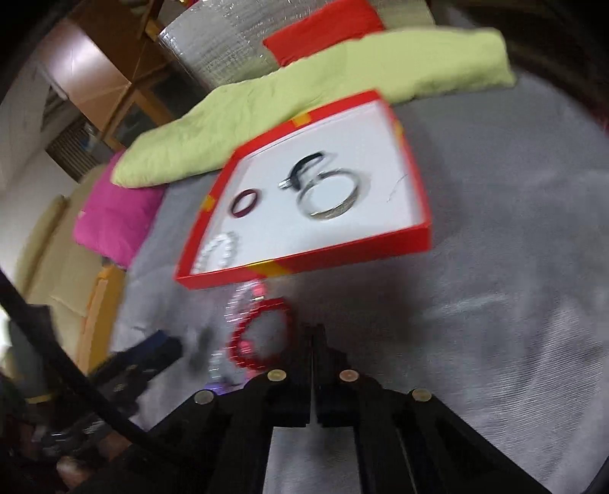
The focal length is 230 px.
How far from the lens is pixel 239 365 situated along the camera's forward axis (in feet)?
0.55

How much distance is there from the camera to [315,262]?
0.576 ft

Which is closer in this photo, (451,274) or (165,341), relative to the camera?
(451,274)

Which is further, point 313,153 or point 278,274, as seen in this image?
point 313,153

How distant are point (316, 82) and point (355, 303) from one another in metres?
0.36

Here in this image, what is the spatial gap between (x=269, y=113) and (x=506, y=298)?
404mm

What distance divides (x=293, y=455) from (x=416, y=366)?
0.10 meters

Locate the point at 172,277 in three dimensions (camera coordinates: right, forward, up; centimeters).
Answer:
(-20.9, 31.6, -1.4)

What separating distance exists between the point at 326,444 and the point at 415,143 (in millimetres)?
286

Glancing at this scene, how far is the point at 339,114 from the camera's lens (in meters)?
0.29

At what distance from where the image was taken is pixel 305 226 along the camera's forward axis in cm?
21.5

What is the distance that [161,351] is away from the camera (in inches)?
5.81

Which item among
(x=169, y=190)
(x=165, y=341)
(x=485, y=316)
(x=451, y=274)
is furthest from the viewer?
(x=169, y=190)

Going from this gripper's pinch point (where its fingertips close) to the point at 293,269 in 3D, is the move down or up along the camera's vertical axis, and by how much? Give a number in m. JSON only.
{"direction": "up", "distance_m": 0.035}

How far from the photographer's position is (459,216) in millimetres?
148

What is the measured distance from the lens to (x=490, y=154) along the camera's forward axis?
15.8cm

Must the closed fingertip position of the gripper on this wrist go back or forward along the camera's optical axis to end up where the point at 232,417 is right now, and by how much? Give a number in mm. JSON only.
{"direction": "back", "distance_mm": 71}

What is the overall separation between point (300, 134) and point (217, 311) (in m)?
0.28

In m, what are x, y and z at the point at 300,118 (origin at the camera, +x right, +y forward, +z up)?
(-0.013, 0.312, 0.235)

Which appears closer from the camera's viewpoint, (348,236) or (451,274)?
(451,274)

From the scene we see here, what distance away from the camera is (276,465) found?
4.80 inches

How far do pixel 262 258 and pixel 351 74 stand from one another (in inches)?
12.87

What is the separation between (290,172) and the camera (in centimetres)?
24.9

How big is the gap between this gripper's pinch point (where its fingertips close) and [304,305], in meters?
0.05

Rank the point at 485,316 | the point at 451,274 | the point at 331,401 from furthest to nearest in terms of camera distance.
the point at 451,274 > the point at 485,316 > the point at 331,401

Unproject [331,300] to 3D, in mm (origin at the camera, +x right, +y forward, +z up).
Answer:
(17, 168, -23)

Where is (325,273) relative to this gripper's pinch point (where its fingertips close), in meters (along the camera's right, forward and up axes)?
(0.012, 0.053, 0.032)
